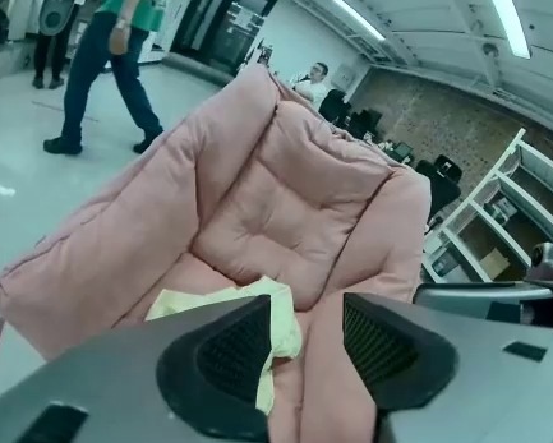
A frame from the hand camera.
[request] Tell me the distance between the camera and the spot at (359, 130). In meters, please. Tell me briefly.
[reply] Looks like 2.73 metres.
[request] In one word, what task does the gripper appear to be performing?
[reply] Grasping
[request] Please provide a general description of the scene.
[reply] A gripper with two dark, ridged fingertips is positioned in front of a pink cushioned seat on which a pale yellow cloth-like item lies. The setting is a bright indoor workspace with a brick wall, white shelving, and dark chairs in the background. Several people are visible beyond the seat, one of whom appears to be walking.
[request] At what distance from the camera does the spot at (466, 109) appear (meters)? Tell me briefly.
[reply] Estimated at 1.81 metres.
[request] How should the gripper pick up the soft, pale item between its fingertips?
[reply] Pinch a fold gently, then lift.
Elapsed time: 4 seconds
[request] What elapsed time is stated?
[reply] 4 seconds
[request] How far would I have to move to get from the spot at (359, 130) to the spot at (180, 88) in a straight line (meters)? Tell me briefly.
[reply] Around 3.02 metres, point to point.
